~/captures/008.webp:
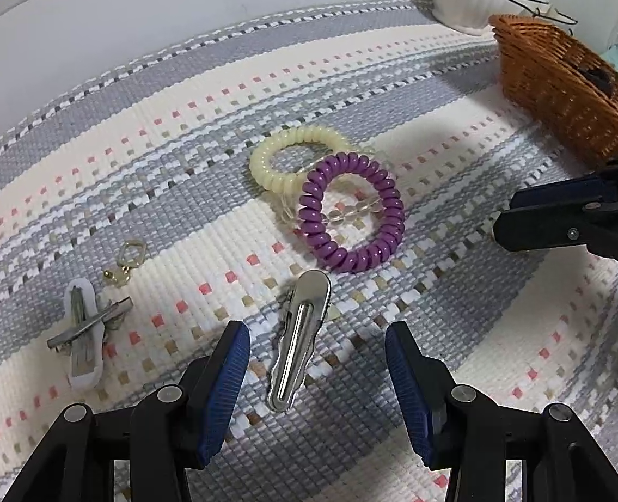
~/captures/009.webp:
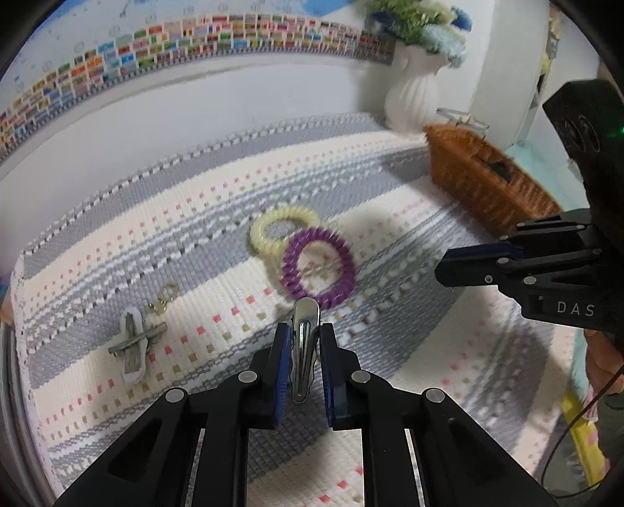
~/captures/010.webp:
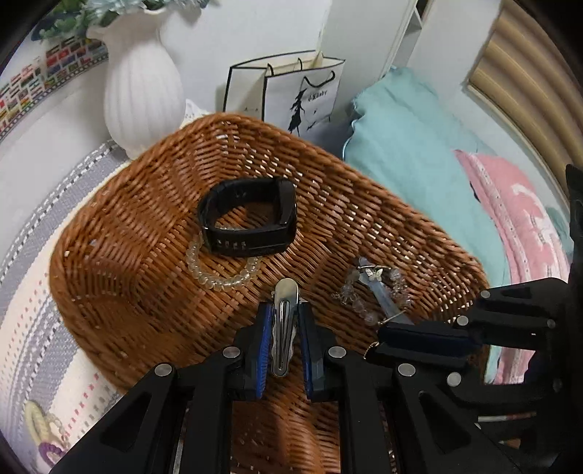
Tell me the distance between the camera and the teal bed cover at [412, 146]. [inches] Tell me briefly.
Maybe 10.5 inches.
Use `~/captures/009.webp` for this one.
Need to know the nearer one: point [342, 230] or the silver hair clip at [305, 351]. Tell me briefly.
The silver hair clip at [305, 351], I think.
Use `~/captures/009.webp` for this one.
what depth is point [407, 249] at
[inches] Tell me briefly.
Somewhere near 7.5 inches.
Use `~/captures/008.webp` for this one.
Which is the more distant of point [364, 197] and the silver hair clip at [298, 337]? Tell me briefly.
Point [364, 197], I'd say.
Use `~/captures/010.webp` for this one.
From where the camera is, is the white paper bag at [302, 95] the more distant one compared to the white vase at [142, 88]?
Yes.
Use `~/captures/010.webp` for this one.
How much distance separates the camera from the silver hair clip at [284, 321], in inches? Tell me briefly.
Around 4.6 inches.
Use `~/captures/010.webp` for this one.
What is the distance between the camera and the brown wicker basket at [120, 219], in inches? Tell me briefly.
4.8 inches, roughly.
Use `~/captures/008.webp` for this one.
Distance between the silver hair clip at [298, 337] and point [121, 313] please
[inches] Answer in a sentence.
I'd say 3.1 inches.
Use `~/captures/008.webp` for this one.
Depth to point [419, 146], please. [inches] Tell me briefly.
Estimated at 7.7 inches.
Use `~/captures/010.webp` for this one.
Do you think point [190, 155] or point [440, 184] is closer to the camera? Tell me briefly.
Point [190, 155], by the look of it.
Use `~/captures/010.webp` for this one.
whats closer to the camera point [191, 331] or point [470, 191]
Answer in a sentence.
That's point [191, 331].
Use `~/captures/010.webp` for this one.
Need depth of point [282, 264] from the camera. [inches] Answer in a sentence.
It's 6.3 inches away.
